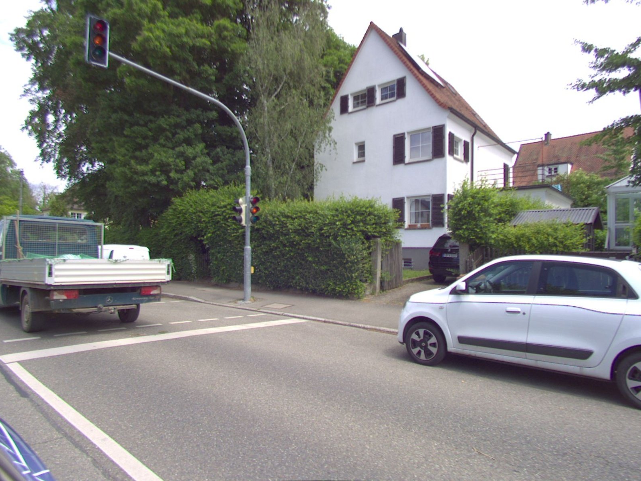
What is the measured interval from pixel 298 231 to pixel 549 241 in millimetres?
6954

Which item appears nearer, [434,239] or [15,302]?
[15,302]

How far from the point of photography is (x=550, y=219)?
9927 mm

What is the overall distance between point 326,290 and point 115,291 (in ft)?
22.7

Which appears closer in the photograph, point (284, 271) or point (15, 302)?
point (15, 302)

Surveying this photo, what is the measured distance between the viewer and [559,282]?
18.6ft

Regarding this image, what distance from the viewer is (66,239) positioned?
8.71 m

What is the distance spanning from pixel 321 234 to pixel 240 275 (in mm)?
4359

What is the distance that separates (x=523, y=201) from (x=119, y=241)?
35.3 ft

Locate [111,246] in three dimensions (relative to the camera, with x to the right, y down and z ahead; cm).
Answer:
(-485, 14, 936)

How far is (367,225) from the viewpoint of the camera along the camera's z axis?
11932mm

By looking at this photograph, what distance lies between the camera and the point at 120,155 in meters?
18.3

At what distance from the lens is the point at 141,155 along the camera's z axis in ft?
57.0

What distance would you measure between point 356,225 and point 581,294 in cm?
746

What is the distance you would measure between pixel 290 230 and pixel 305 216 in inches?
27.1

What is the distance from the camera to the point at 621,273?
14.5 ft

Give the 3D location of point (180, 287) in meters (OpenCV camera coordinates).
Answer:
(-2.40, 0.79, 6.90)

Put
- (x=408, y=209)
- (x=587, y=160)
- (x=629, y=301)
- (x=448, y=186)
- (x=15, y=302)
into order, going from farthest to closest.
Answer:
(x=587, y=160) → (x=408, y=209) → (x=448, y=186) → (x=15, y=302) → (x=629, y=301)

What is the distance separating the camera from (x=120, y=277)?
6137mm

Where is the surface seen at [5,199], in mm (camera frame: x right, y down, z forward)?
(-54041, -6900, 69142)

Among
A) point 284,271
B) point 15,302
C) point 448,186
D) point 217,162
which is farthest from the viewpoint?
point 217,162

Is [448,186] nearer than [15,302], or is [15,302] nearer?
[15,302]

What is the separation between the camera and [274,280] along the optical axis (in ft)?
45.0
